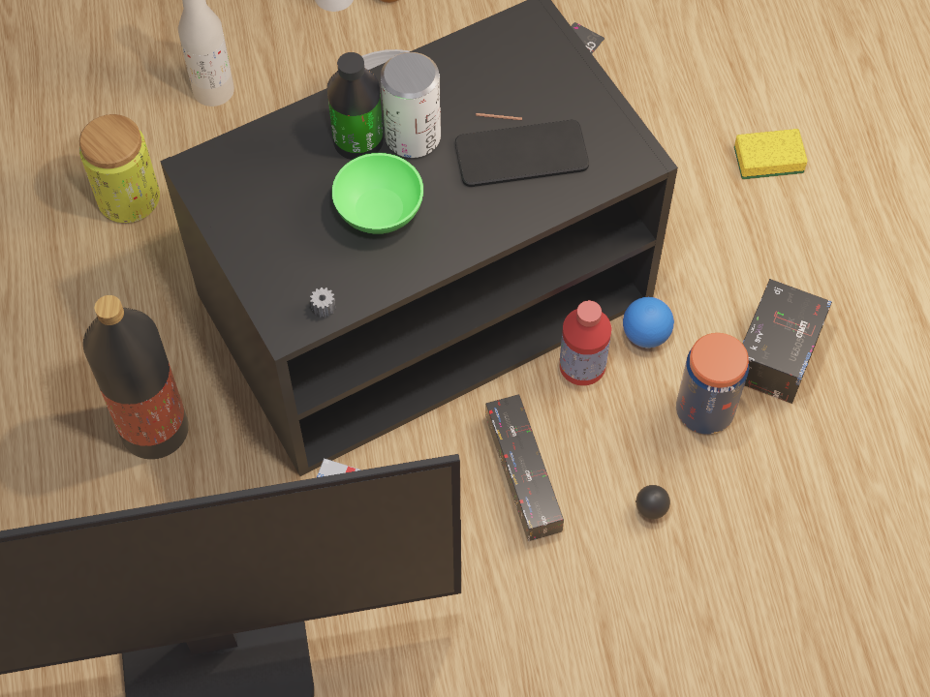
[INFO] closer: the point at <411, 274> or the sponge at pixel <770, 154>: the point at <411, 274>
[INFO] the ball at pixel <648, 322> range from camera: 212 cm
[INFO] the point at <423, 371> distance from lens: 215 cm
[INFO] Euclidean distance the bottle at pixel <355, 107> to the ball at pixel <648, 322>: 51 cm
